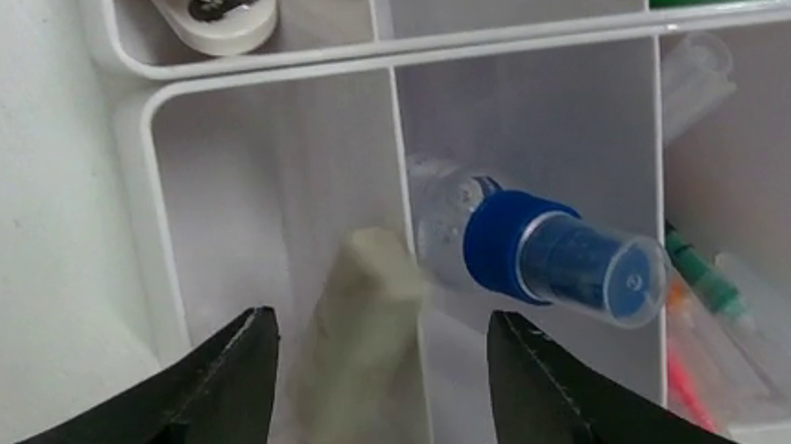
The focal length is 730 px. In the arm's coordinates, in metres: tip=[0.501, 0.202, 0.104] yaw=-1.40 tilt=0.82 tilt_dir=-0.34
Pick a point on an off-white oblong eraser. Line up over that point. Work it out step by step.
Off-white oblong eraser: pixel (362, 328)
Where the gripper would land: (357, 312)
Error right in the picture ≈ 0.001 m
Error up in the picture ≈ -0.004 m
Picture right, in the arm's axes = (cos(yaw), sin(yaw)) = (cos(-1.40), sin(-1.40)) = (0.170, -0.985)
Picture up, in the arm's axes = (-sin(yaw), cos(yaw)) = (0.985, 0.170)
Move = error right × picture right + error up × picture up = 0.001 × (0.170, -0.985) + (-0.004) × (0.985, 0.170) = (-0.004, -0.002) m
New position = tip + move = (0.501, 0.202) + (-0.004, -0.002) = (0.497, 0.200) m
Distance to move = √((-0.004)² + (-0.002)²) = 0.004 m
Lined up already (within 0.02 m)? 0.004 < 0.02, so yes
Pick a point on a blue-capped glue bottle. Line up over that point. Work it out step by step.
Blue-capped glue bottle: pixel (515, 244)
Where the gripper would land: (357, 312)
Error right in the picture ≈ 0.026 m
Error up in the picture ≈ 0.016 m
Picture right, in the arm's axes = (cos(yaw), sin(yaw)) = (cos(-1.40), sin(-1.40)) = (0.170, -0.985)
Picture up, in the arm's axes = (-sin(yaw), cos(yaw)) = (0.985, 0.170)
Move = error right × picture right + error up × picture up = 0.026 × (0.170, -0.985) + 0.016 × (0.985, 0.170) = (0.020, -0.023) m
New position = tip + move = (0.501, 0.202) + (0.020, -0.023) = (0.521, 0.179) m
Distance to move = √(0.020² + (-0.023)²) = 0.030 m
Lined up already (within 0.02 m)? 0.030 ≥ 0.02, so no
